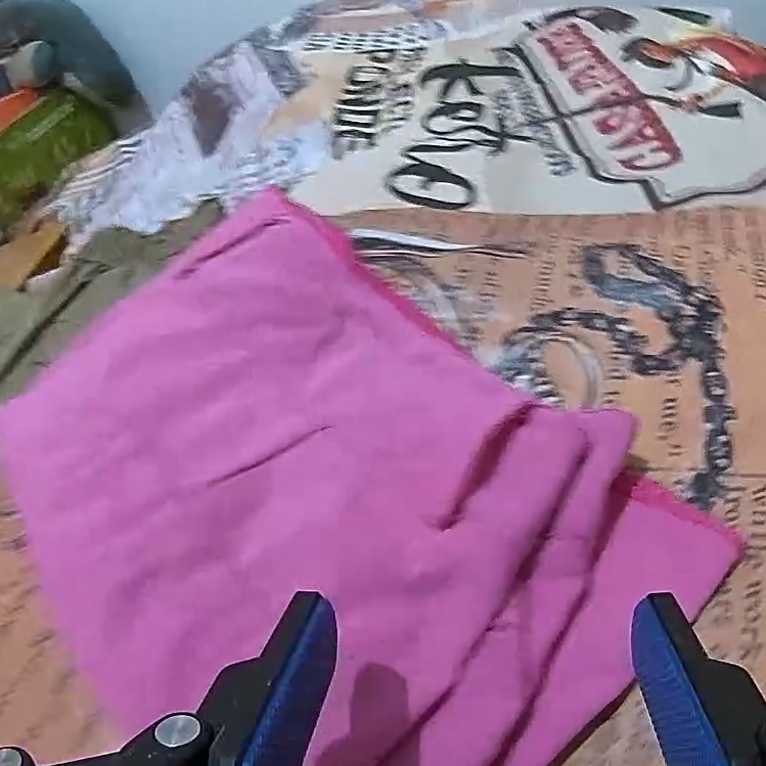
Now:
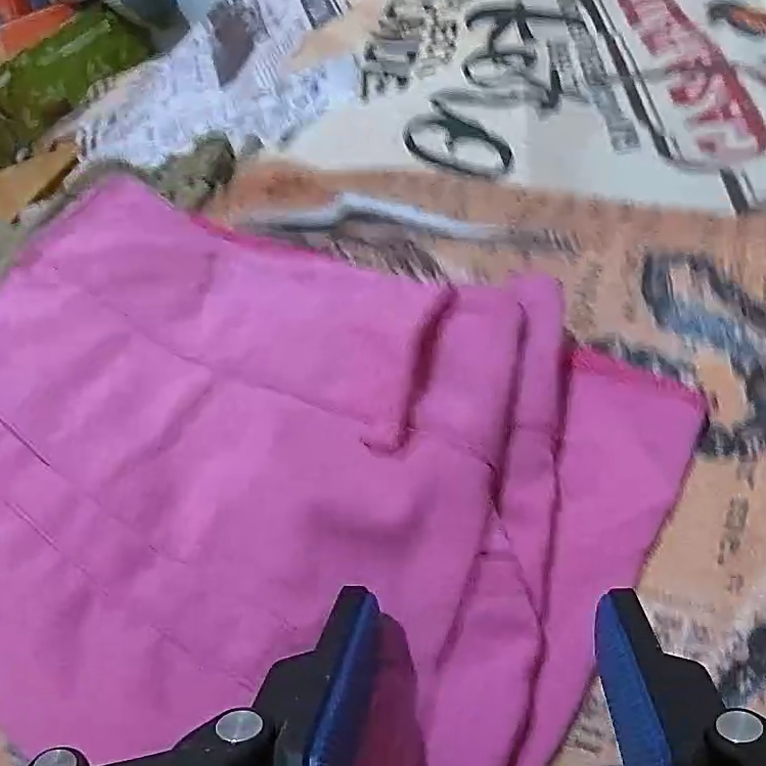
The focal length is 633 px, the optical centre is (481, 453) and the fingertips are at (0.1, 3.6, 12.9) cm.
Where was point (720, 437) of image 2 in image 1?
[651, 361]
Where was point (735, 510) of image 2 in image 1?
[668, 405]
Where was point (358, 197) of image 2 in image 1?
[356, 230]
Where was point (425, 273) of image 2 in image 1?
[420, 279]
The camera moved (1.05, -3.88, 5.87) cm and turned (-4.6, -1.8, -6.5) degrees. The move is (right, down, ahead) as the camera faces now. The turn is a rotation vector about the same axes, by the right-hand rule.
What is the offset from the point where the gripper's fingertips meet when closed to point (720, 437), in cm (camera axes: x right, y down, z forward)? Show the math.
In image 1: (651, 361)
Lens distortion: small
Corrected for the turn = (651, 361) rotated by (4.6, 1.8, 6.5) degrees = (688, 329)
Disparity in y = 329 - 437 = -108 px
Pixels from centre = 329 - 453 = -124 px
Depth = (focal length · move down - pixels from centre · move ahead) / disparity = (633 · (-3.88) - (-124) · 5.87) / (-108) = (-2456.04 - (-727.88)) / (-108) = -1728.16 / (-108) = 16.0 cm
Right of the camera ≈ 6.4 cm
Down from the camera ≈ -0.4 cm
From the fingertips = (right, down, depth) - fingertips = (6.4, -0.4, 16.0) - (0.1, 3.6, 12.9) = (6.3, -4.0, 3.1) cm
Would the fingertips close on that exact spot? no
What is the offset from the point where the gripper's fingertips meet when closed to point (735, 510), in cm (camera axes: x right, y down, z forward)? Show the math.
In image 1: (668, 405)
Lens distortion: large, but it mostly cancels out here
Corrected for the turn = (668, 405) rotated by (4.6, 1.8, 6.5) degrees = (699, 376)
Disparity in y = 376 - 510 = -134 px
Pixels from centre = 376 - 453 = -77 px
Depth = (focal length · move down - pixels from centre · move ahead) / disparity = (633 · (-3.88) - (-77) · 5.87) / (-134) = (-2456.04 - (-451.99)) / (-134) = -2004.05 / (-134) = 15.0 cm
Right of the camera ≈ 6.4 cm
Down from the camera ≈ 1.4 cm
From the fingertips = (right, down, depth) - fingertips = (6.4, 1.4, 15.0) - (0.1, 3.6, 12.9) = (6.3, -2.2, 2.1) cm
Would the fingertips close on that exact spot? no
